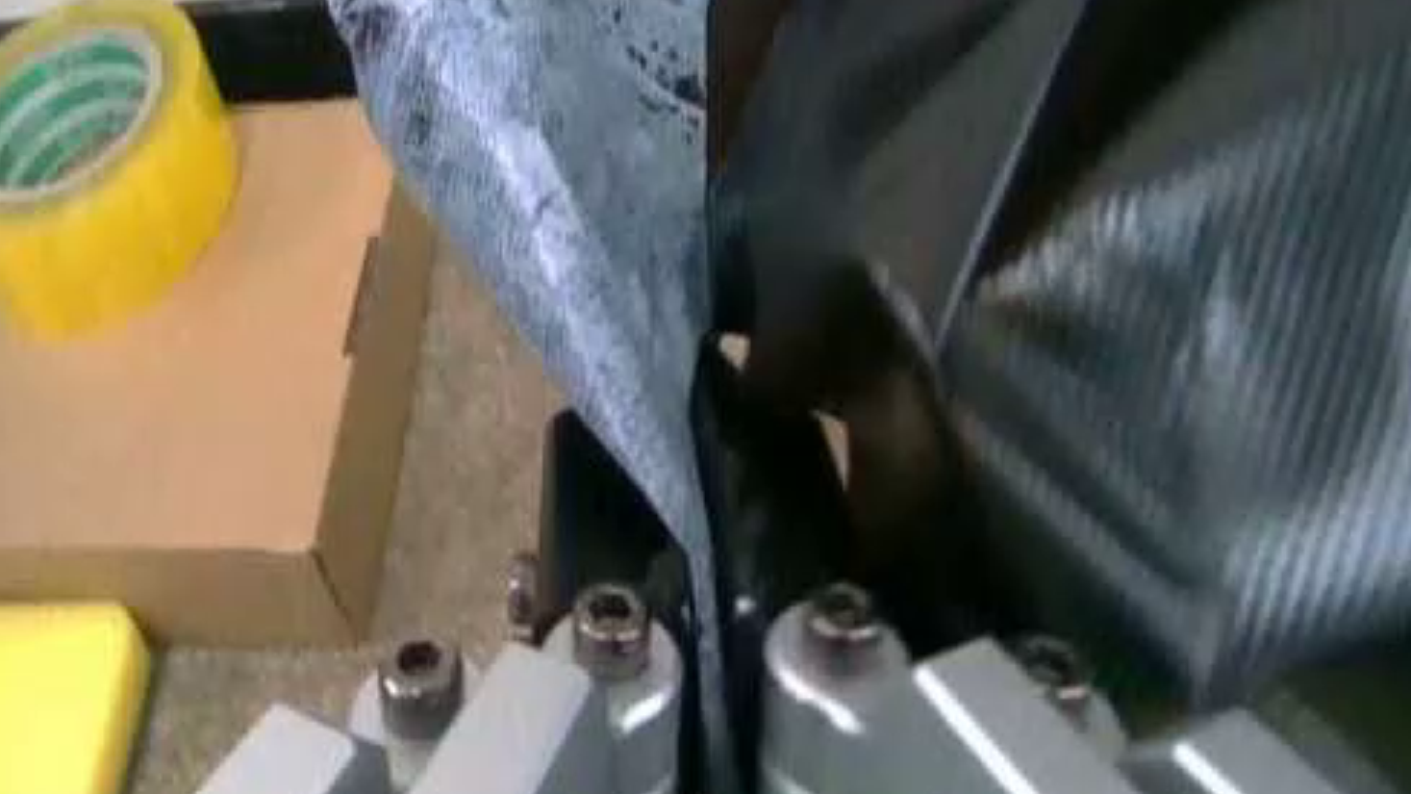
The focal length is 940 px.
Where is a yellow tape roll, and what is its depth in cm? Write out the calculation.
Pixel: (64, 203)
Edge pixels: (3, 41), (173, 279)
Apparent size = sqrt((173 - 3)**2 + (279 - 41)**2) = 292 px
Real size ~ 12.6 cm
Depth = focal length * real size / apparent size = 940 * 12.6 / 292 = 40.6 cm
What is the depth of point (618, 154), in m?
0.14
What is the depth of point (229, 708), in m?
0.39
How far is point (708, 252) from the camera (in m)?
0.14
